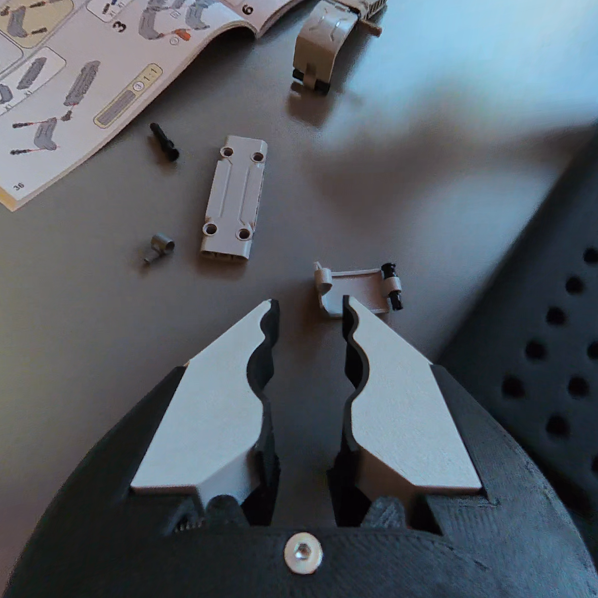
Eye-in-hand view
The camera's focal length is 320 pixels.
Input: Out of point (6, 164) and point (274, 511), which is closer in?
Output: point (274, 511)
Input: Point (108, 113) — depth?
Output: approx. 0.19 metres
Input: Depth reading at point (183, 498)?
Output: approx. 0.06 metres
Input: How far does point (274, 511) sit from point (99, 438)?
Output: approx. 0.08 metres
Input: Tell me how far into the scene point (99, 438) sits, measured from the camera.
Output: approx. 0.13 metres
